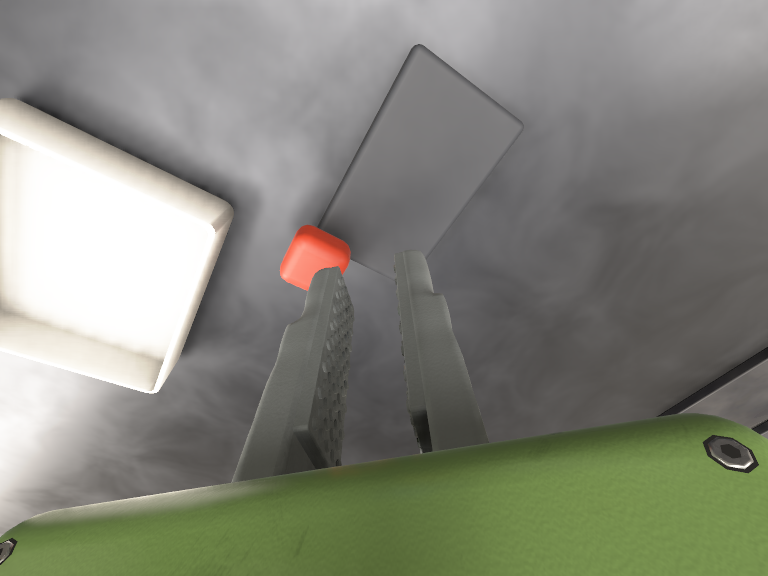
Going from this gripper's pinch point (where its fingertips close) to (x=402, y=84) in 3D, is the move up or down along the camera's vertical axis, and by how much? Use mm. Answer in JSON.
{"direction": "up", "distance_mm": 74}

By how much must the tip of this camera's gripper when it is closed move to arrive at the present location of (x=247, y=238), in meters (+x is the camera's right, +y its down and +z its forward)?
(-0.071, -0.018, 0.042)

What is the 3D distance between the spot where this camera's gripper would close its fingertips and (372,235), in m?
0.036

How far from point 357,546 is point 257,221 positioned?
0.563ft

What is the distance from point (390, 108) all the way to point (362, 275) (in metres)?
0.093

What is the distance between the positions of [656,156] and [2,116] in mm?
290

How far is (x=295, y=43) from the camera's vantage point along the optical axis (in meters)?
0.141

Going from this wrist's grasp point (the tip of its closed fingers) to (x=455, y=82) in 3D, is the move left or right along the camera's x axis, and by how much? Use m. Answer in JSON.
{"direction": "right", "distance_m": 0.034}

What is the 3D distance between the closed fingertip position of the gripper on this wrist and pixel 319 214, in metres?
0.056

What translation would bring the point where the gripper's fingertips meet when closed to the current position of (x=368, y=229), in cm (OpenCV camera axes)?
(-0.3, -2.0, 3.0)

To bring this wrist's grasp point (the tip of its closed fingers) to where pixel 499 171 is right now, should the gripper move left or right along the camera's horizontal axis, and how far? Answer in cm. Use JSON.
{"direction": "right", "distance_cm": 6.4}

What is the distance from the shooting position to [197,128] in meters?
0.157

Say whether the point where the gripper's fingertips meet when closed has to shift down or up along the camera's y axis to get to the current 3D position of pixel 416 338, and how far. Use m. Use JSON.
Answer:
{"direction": "down", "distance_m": 0.022}

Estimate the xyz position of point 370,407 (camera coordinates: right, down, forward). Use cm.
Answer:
(-1.1, 9.6, 27.4)

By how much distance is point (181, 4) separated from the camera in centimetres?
13.3

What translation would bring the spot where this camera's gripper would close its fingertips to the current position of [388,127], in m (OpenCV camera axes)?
(0.007, -0.061, 0.004)

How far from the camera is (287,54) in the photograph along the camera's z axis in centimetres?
14.3

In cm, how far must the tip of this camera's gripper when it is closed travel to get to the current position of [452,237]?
6.7

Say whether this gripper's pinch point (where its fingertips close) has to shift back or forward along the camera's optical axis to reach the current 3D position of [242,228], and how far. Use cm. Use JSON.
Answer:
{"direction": "forward", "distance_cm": 3.9}

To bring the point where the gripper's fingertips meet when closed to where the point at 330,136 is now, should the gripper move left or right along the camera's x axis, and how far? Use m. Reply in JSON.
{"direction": "left", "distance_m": 0.021}
